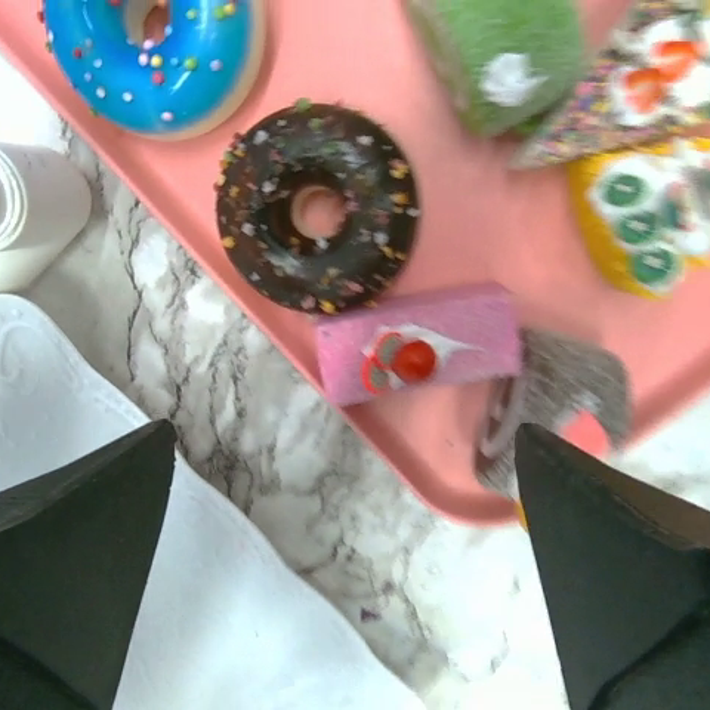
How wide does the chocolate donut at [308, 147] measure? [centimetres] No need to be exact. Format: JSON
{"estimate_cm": 6}

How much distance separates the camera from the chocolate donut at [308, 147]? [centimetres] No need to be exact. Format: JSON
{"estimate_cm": 17}

